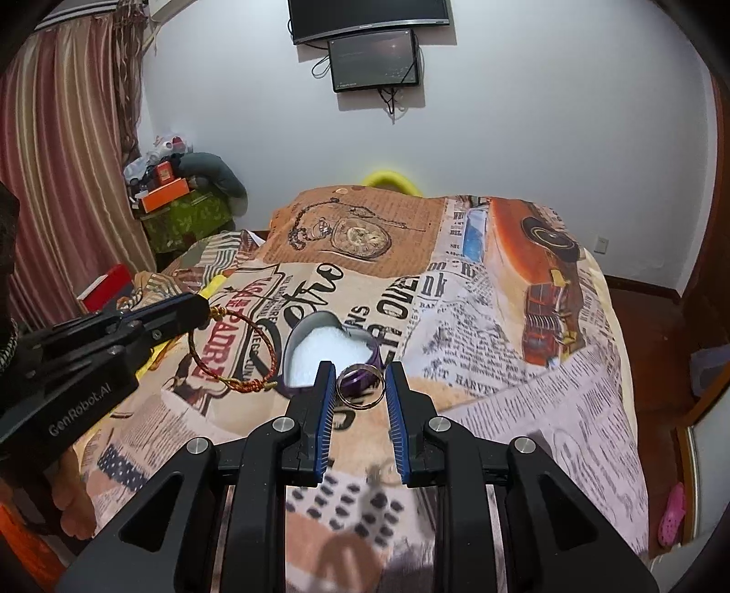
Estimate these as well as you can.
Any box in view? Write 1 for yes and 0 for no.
1
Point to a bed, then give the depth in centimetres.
(502,365), 27 cm
